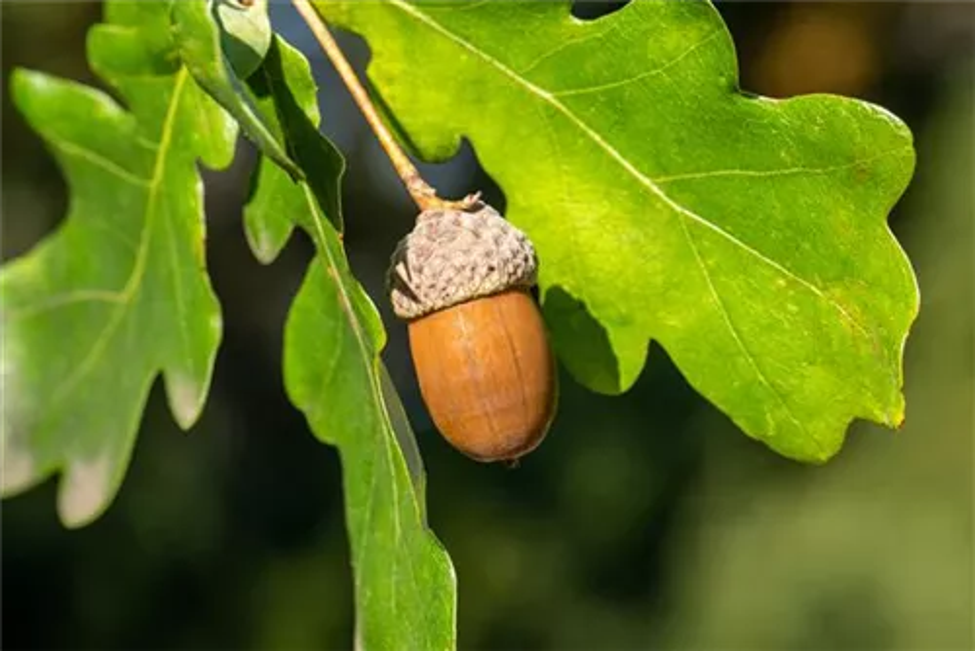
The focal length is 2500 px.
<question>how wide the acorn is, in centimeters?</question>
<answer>1.5 centimetres</answer>
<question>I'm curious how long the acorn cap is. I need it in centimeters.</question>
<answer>1.6 centimetres</answer>
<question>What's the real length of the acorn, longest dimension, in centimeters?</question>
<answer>2.9 centimetres</answer>
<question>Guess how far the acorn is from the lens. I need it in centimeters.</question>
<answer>27.7 centimetres</answer>
